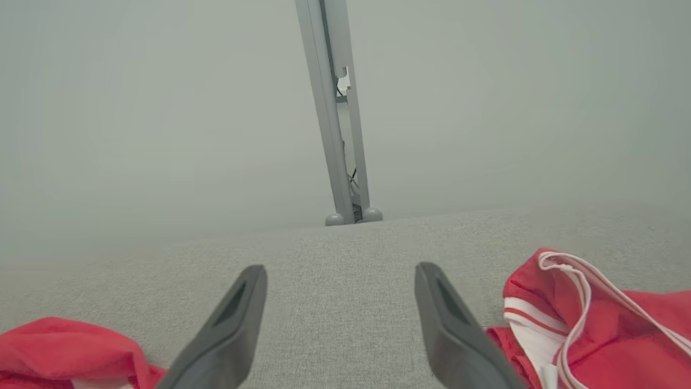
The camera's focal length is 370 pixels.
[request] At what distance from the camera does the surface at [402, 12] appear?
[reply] In this image, the depth of the surface at [402, 12] is roughly 612mm.
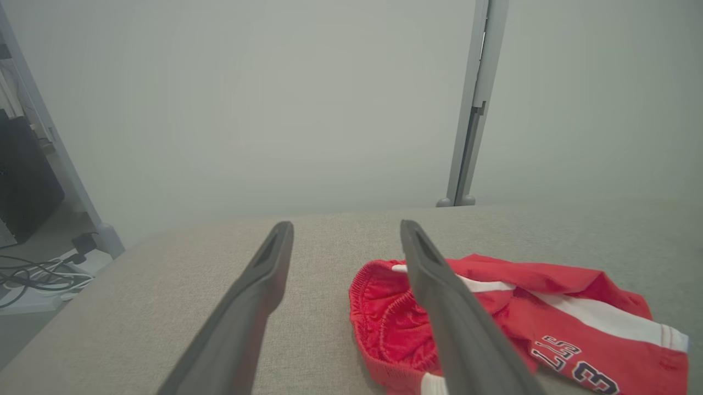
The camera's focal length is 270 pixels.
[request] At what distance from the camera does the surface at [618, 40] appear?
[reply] In this image, the depth of the surface at [618, 40] is roughly 616mm.
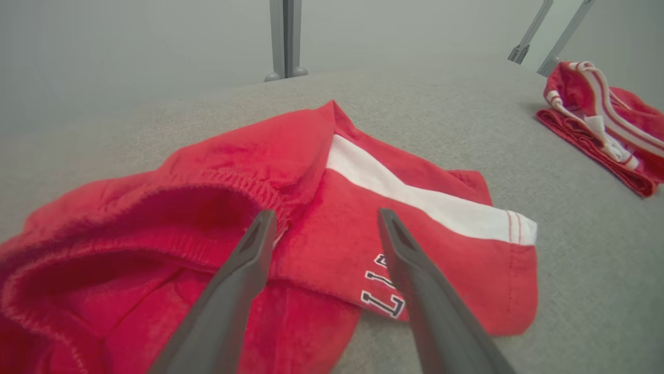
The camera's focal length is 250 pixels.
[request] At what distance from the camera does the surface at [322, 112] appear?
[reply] In this image, the depth of the surface at [322, 112] is roughly 196mm.
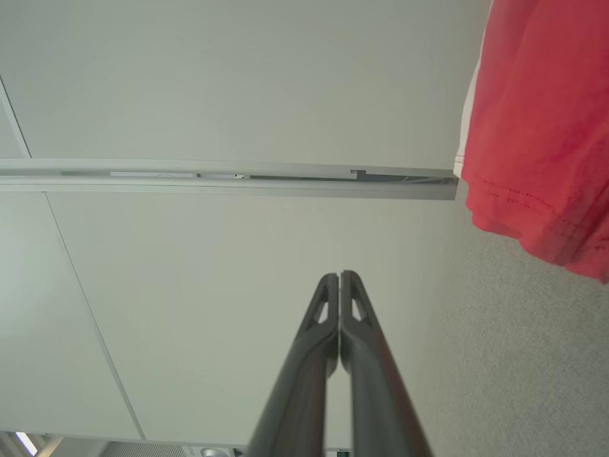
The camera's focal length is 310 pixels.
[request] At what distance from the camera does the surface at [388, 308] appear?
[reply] In this image, the depth of the surface at [388, 308] is roughly 840mm.
